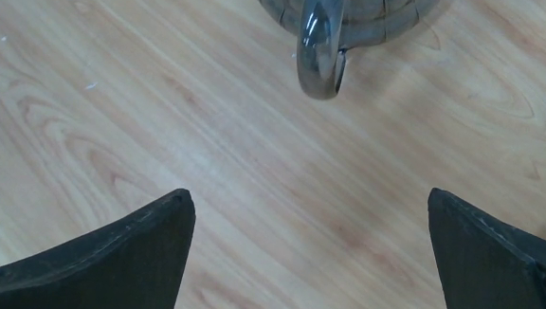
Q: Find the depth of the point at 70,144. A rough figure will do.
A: The depth is 26 centimetres.
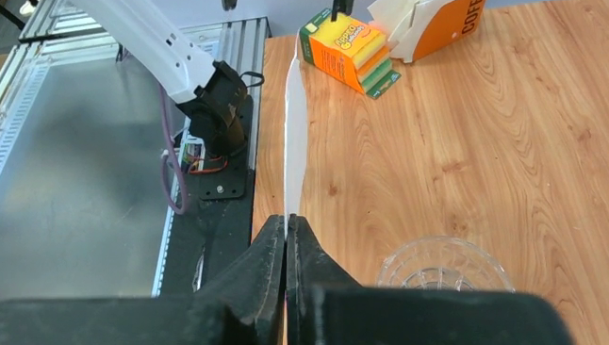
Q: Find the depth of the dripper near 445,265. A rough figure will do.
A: The depth is 50 centimetres.
